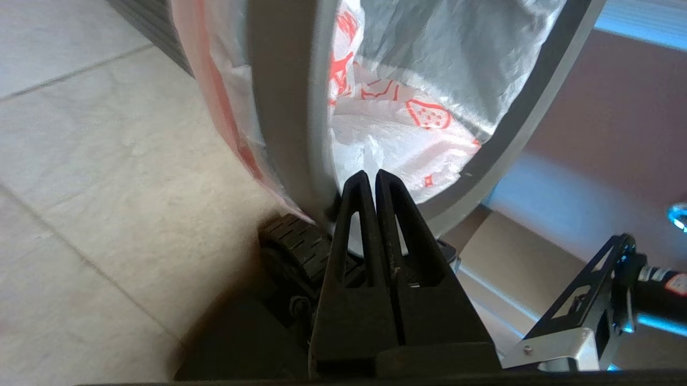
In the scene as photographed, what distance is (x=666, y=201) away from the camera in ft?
3.034

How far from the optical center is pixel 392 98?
22.1 cm

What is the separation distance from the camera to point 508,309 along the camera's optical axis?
3.794 feet

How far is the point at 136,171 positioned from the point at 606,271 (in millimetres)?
609

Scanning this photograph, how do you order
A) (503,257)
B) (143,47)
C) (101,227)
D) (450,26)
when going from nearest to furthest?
1. (450,26)
2. (143,47)
3. (101,227)
4. (503,257)

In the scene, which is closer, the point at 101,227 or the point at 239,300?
the point at 101,227

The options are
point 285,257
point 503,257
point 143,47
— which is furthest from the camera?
point 503,257

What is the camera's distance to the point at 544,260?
120.5 cm

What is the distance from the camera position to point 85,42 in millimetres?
270

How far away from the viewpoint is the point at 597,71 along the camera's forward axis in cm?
91.5

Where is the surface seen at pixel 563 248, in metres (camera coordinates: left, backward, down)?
(-0.785, -1.222, 0.185)

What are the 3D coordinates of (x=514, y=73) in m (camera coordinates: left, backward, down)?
(-0.109, -0.219, -0.078)

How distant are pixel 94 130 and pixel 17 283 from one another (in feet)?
0.562

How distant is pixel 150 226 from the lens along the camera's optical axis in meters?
0.401

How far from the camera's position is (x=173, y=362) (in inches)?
22.54

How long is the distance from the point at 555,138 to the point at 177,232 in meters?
1.102

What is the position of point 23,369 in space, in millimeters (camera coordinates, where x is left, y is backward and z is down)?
(353, -383, 192)

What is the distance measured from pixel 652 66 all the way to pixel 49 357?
1.266 metres

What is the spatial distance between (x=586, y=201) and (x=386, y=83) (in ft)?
3.744

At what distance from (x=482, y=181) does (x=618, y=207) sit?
3.538 feet

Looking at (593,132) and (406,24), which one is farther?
(593,132)

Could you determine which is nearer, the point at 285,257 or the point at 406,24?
the point at 406,24

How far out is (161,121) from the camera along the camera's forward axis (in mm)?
344
